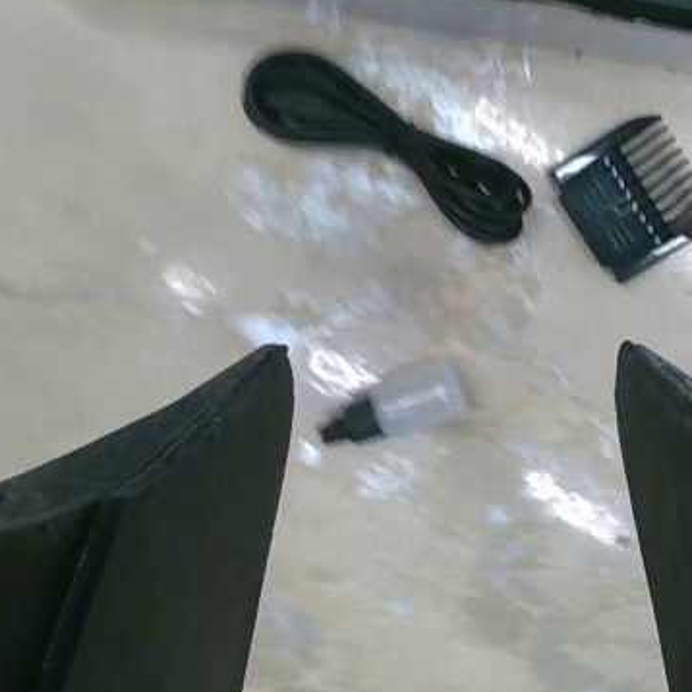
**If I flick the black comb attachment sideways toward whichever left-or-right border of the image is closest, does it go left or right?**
Right

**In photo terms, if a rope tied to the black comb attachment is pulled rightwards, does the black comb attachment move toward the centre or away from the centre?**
Away from the centre

